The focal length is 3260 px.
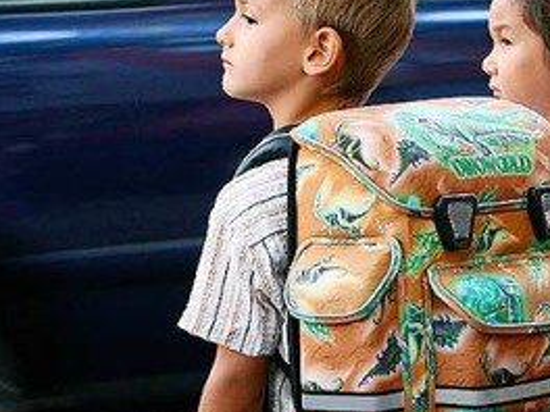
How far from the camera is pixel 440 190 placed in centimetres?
393

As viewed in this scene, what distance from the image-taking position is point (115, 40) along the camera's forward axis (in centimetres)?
671

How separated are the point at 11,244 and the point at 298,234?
272cm

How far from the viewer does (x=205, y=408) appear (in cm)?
416

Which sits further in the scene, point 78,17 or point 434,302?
point 78,17

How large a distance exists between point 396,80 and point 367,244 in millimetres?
3294

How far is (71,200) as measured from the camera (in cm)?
661

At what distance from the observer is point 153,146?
6.76m

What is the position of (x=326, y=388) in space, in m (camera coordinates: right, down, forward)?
(0.06, 0.22, 3.87)

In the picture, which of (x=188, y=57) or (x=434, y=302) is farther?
(x=188, y=57)

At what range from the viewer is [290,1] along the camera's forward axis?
4226 millimetres

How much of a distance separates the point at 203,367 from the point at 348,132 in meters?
3.15

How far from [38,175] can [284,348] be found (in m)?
2.53

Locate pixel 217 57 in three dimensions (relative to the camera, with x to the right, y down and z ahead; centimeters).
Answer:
(-12, -31, 688)

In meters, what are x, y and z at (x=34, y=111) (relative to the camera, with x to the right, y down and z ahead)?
(-0.49, -0.19, 6.56)

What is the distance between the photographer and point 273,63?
4242 mm

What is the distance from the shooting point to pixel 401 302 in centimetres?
388

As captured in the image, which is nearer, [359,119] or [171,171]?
[359,119]

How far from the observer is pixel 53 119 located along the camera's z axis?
259 inches

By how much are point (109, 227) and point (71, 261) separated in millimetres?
105

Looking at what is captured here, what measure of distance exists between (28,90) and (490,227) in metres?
2.68
